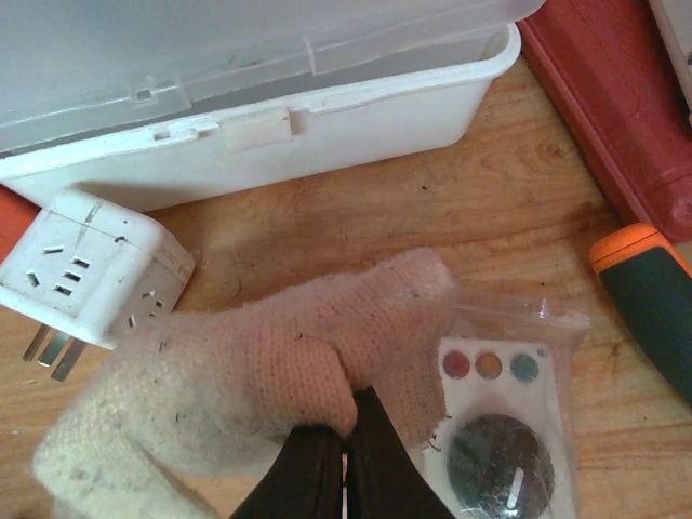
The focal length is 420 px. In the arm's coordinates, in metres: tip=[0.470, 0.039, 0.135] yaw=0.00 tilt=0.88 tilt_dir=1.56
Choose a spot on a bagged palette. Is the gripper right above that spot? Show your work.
Bagged palette: at (503, 422)
Going straight down, the gripper lands at: (346, 402)
Offset right in the image ≈ 0.060 m
Offset up in the image ≈ -0.001 m
Image right, in the arm's axes = (cos(yaw), sin(yaw)) = (cos(0.00), sin(0.00)) = (1.000, 0.000)
Image up, in the arm's axes = (-sin(yaw), cos(yaw)) = (0.000, 1.000)
Move = offset right × image right + offset up × image up = 0.060 × (1.000, 0.000) + (-0.001) × (0.000, 1.000) = (0.060, -0.001) m
Target = tip + move = (0.470, 0.039) + (0.060, -0.001) = (0.530, 0.038) m
Distance to move = √(0.060² + (-0.001)²) = 0.060 m
Lined up (within 0.02 m)? 0.060 ≥ 0.02, so no
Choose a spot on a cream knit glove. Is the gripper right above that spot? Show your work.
Cream knit glove: at (249, 378)
Going straight down, the gripper lands at: (346, 402)
Offset right in the image ≈ -0.017 m
Offset up in the image ≈ 0.002 m
Image right, in the arm's axes = (cos(yaw), sin(yaw)) = (cos(0.00), sin(0.00)) = (1.000, 0.000)
Image up, in the arm's axes = (-sin(yaw), cos(yaw)) = (0.000, 1.000)
Move = offset right × image right + offset up × image up = -0.017 × (1.000, 0.000) + 0.002 × (0.000, 1.000) = (-0.017, 0.002) m
Target = tip + move = (0.470, 0.039) + (-0.017, 0.002) = (0.453, 0.041) m
Distance to move = √((-0.017)² + 0.002²) = 0.017 m
Lined up (within 0.02 m)? 0.017 < 0.02, so yes
